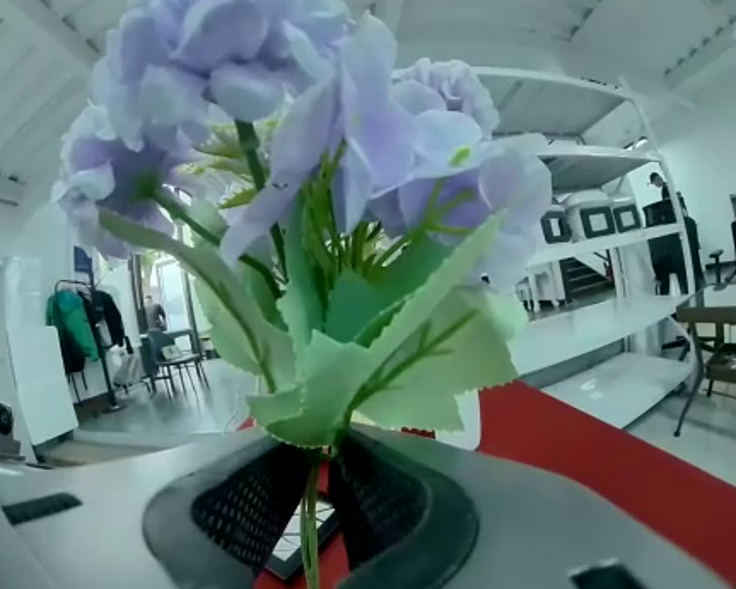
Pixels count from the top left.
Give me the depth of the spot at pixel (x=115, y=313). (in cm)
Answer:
223.0 centimeters
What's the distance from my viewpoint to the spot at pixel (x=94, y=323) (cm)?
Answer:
190.4 centimeters
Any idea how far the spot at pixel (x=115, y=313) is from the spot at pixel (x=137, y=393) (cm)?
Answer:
119.6 centimeters
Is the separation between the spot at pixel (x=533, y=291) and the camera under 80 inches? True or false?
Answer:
False
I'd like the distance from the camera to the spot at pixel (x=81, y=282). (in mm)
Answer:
1946 millimeters
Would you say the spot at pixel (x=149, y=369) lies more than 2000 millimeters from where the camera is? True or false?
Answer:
True
